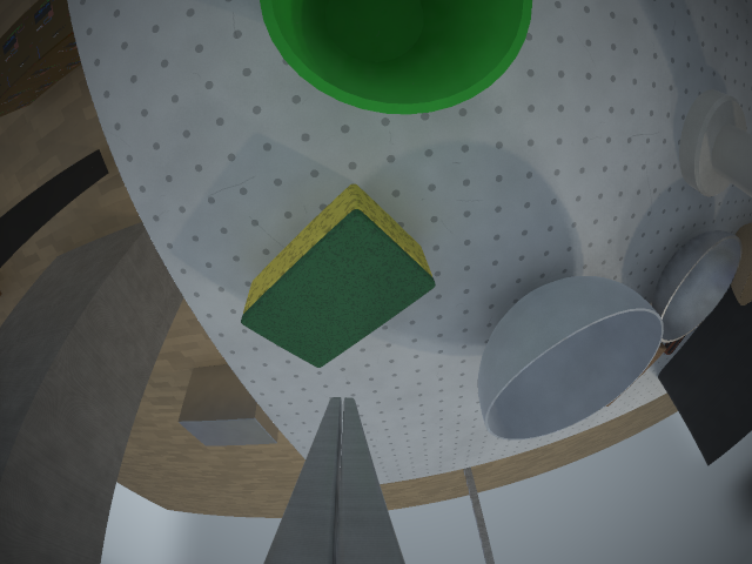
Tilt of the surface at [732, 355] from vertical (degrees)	0 deg
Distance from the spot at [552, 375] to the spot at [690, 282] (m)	0.20 metres
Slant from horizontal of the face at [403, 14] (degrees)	0 deg
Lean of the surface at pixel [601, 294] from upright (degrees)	7 deg
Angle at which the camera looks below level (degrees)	52 deg
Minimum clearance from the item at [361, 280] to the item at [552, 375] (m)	0.06 metres
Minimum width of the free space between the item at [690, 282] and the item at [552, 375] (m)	0.04 metres
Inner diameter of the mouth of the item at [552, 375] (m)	0.15 metres
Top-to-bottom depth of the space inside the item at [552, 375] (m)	0.07 metres
